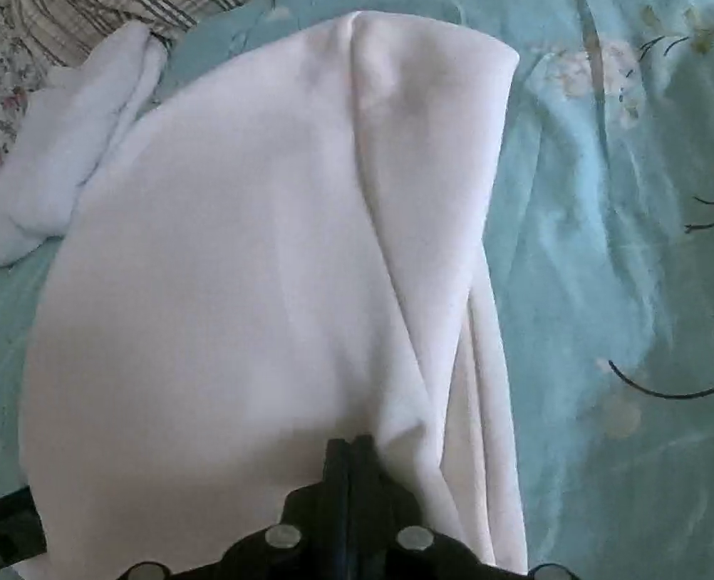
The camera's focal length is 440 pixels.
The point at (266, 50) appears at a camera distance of 8.2 inches.
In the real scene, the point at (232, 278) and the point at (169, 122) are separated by 4.8 inches, point to point.
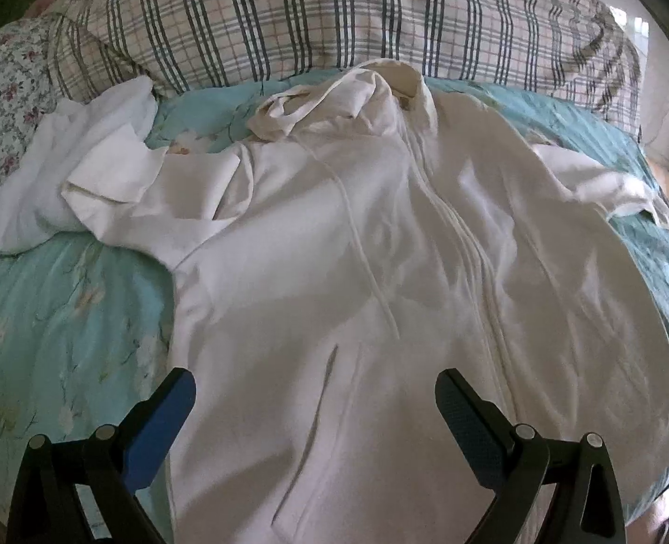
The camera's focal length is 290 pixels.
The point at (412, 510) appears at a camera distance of 5.3 inches.
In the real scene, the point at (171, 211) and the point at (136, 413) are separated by 11.1 inches, point to point.
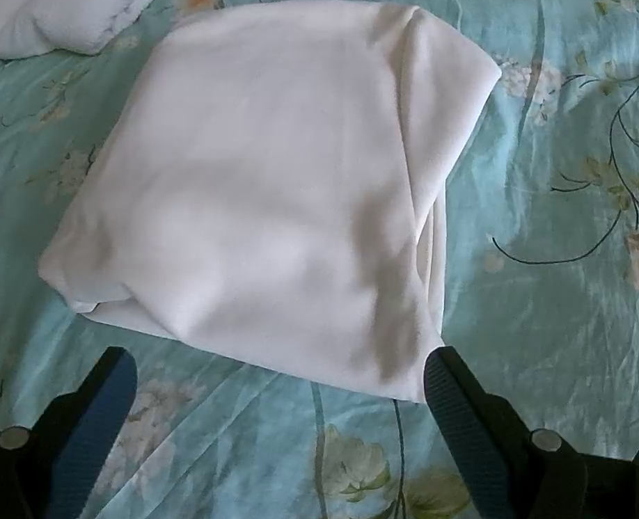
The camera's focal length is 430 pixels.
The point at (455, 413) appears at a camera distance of 3.8 inches.
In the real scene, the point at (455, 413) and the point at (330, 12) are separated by 12.0 inches, point to point.
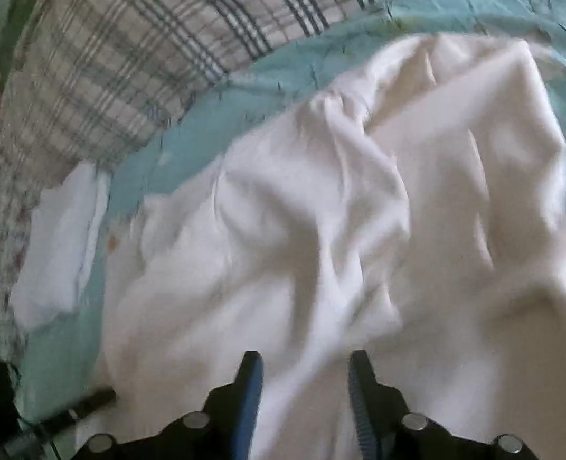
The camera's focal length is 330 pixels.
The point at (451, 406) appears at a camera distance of 4.3 inches.
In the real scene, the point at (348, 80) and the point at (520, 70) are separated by 5.4 inches, point to point.
